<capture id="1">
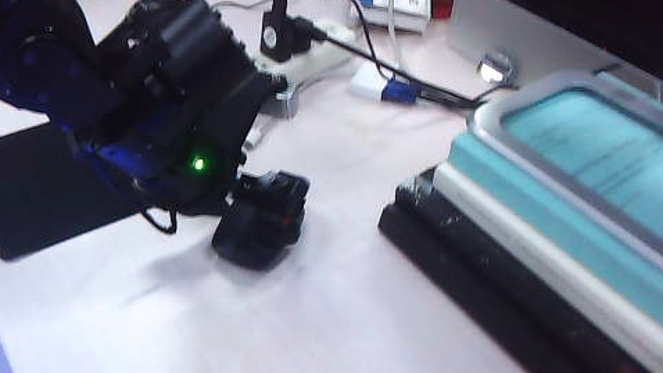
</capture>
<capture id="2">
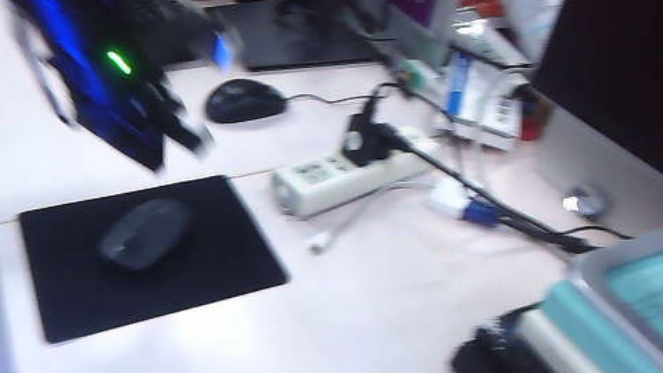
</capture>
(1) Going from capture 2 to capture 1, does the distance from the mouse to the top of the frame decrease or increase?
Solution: increase
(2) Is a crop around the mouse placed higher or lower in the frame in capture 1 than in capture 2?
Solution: lower
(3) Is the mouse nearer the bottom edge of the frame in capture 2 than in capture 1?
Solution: no
